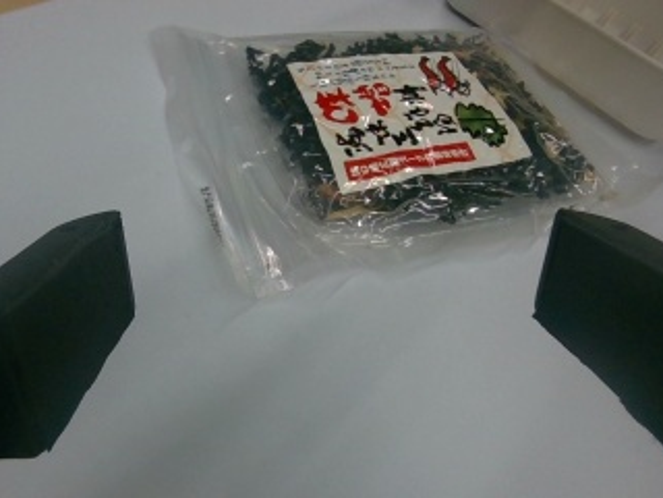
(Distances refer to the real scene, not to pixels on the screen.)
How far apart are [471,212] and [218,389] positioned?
0.160 m

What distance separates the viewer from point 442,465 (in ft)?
0.632

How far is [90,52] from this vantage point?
27.3 cm

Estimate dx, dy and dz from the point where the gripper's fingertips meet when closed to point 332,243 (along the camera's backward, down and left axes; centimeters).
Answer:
(-12.3, 0.2, -0.2)

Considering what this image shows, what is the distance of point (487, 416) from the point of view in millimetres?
209

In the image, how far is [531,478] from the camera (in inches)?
7.84

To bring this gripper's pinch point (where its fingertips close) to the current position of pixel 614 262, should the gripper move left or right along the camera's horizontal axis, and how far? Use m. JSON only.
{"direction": "right", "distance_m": 0.043}

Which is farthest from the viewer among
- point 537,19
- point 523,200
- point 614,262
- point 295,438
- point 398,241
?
point 537,19

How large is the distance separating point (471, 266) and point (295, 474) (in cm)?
14.3

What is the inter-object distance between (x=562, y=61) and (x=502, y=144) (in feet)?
0.446

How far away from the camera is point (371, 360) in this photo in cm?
21.0

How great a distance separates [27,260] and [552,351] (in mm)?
239

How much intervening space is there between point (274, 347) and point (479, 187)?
0.472ft

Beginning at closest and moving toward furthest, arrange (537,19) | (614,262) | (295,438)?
(614,262) → (295,438) → (537,19)

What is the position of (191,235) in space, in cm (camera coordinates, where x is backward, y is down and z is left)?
(-22.2, -0.7, 7.0)

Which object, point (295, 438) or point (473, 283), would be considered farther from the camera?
point (473, 283)

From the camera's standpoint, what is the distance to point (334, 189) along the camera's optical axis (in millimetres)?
236

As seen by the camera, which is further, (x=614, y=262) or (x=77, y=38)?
(x=77, y=38)

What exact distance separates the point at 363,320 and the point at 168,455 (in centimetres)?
10.3

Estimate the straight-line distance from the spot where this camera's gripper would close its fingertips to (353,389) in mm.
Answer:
115

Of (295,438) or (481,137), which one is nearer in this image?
(295,438)

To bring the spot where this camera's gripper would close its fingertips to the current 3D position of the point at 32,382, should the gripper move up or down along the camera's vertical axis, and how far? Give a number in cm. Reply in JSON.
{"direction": "down", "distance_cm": 2.2}

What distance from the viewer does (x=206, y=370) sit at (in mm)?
190

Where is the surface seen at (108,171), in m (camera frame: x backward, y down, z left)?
(-0.231, -0.041, 0.118)

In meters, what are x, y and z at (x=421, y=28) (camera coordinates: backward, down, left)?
(-0.373, -0.181, -0.074)

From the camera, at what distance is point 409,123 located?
264 mm

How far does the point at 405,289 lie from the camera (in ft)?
0.772
